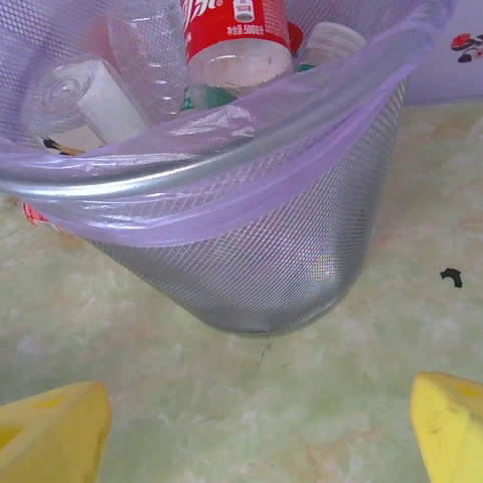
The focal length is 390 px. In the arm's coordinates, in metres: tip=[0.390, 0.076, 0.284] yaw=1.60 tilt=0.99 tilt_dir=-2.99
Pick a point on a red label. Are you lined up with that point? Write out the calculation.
Red label: at (233, 35)
Going straight down, the gripper lands at: (325, 453)
Gap right in the image: about -0.012 m
Gap up in the image: about 0.183 m
Image right, in the arm's axes = (cos(yaw), sin(yaw)) = (cos(1.60), sin(1.60)) = (-0.029, 1.000)
Image up, in the arm's axes = (-sin(yaw), cos(yaw)) = (-1.000, -0.029)
Move = gap right * image right + gap up * image up = -0.012 * (-0.029, 1.000) + 0.183 * (-1.000, -0.029) = (-0.183, -0.017) m
Target = tip + move = (0.390, 0.076) + (-0.183, -0.017) = (0.207, 0.059) m
Distance to move = sqrt((-0.183)^2 + (-0.017)^2) = 0.184 m
Lined up (within 0.02 m)? 0.184 >= 0.02, so no
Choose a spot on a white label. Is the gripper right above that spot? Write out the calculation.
White label: at (93, 95)
Going straight down, the gripper lands at: (325, 453)
Gap right in the image: about -0.106 m
Gap up in the image: about 0.185 m
Image right, in the arm's axes = (cos(yaw), sin(yaw)) = (cos(1.60), sin(1.60)) = (-0.029, 1.000)
Image up, in the arm's axes = (-sin(yaw), cos(yaw)) = (-1.000, -0.029)
Move = gap right * image right + gap up * image up = -0.106 * (-0.029, 1.000) + 0.185 * (-1.000, -0.029) = (-0.182, -0.111) m
Target = tip + move = (0.390, 0.076) + (-0.182, -0.111) = (0.208, -0.035) m
Distance to move = sqrt((-0.182)^2 + (-0.111)^2) = 0.213 m
Lined up (within 0.02 m)? 0.213 >= 0.02, so no
